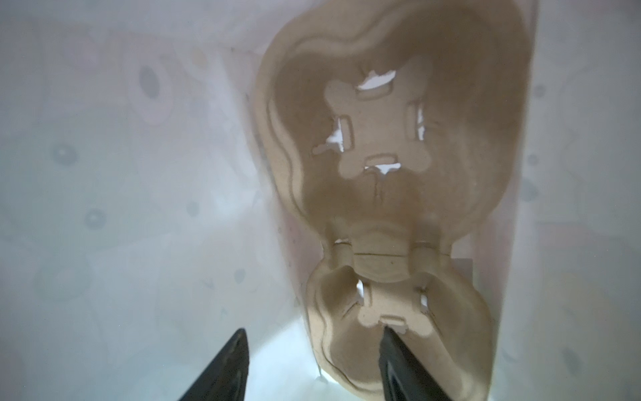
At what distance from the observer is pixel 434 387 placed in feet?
0.209

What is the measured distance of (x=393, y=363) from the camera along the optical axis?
0.076m

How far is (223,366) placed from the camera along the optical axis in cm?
7.1

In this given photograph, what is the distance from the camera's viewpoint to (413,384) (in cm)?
6.4

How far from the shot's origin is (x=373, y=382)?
14.6 centimetres

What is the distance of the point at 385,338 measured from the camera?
87 mm

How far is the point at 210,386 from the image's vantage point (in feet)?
0.210

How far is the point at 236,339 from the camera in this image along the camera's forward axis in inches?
3.36

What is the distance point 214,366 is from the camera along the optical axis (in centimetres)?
7.2
